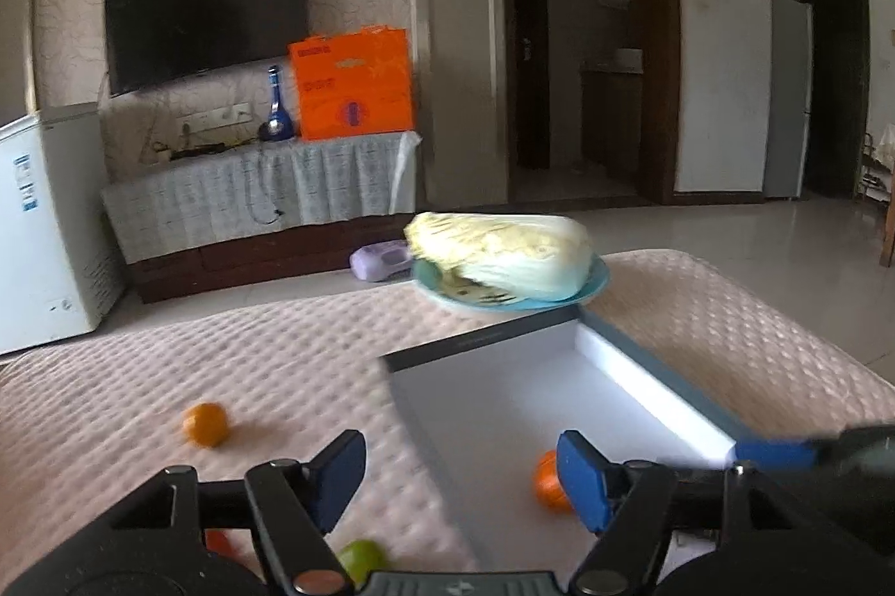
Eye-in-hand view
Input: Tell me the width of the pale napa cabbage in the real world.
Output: 7.3 cm
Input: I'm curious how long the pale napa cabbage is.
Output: 19.1 cm
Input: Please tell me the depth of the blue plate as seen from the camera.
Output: 50.4 cm
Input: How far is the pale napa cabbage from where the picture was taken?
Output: 44.4 cm
